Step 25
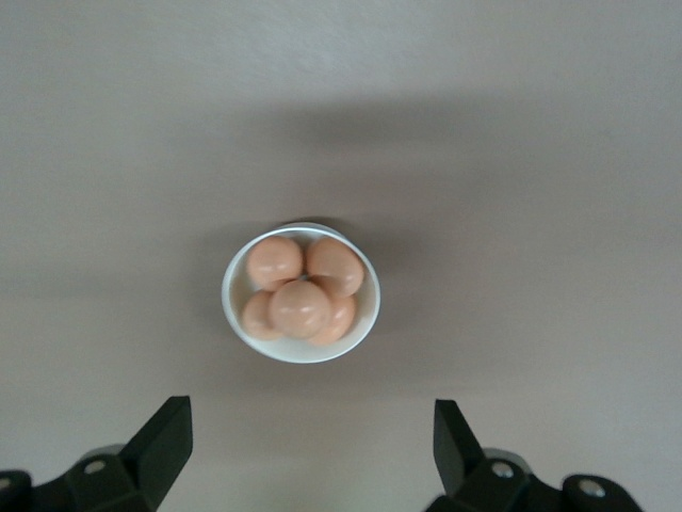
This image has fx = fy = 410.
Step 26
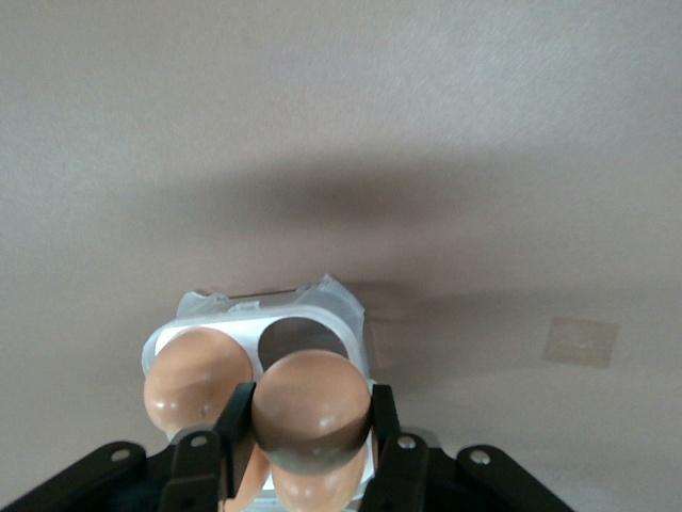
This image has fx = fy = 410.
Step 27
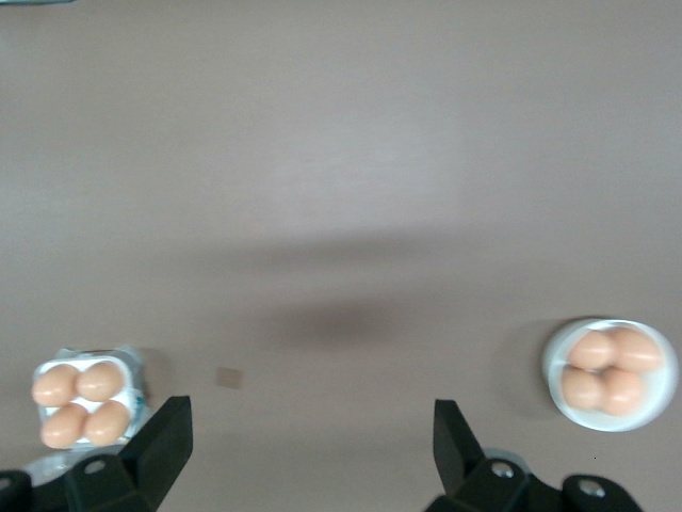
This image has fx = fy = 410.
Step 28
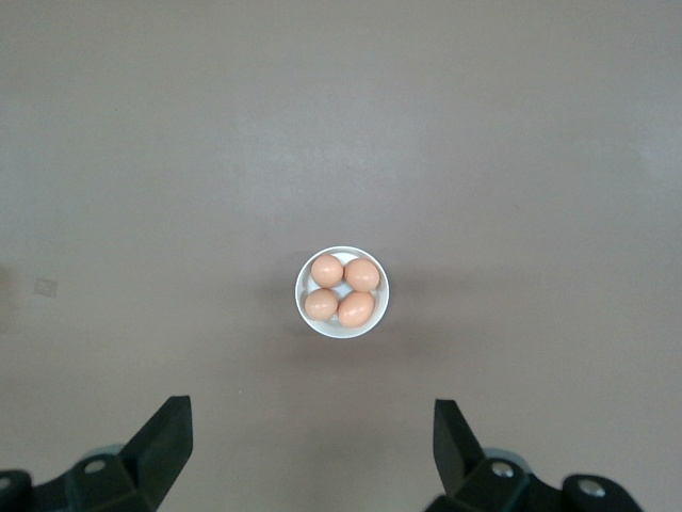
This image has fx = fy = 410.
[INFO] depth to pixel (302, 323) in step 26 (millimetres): 201
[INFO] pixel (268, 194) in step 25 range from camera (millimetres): 330
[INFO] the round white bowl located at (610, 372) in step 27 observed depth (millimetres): 432
